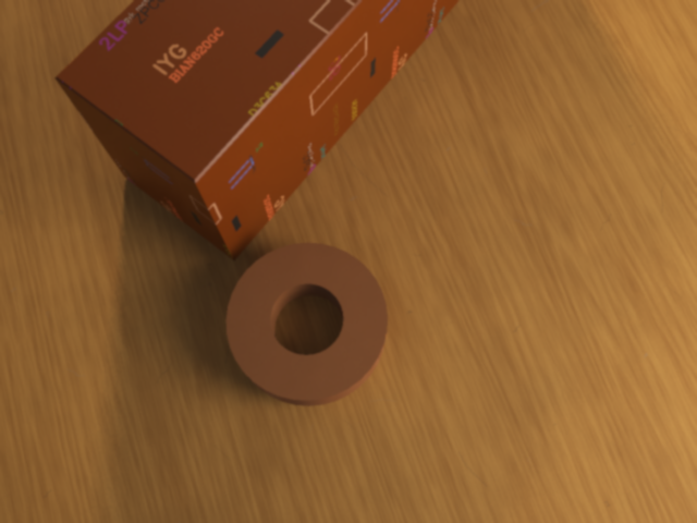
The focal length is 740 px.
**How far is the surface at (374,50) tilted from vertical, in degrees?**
Roughly 0°

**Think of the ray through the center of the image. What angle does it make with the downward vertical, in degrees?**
Roughly 18°

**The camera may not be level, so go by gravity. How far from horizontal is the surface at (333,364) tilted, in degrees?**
Roughly 0°

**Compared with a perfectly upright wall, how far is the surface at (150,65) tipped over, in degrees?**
Roughly 90°

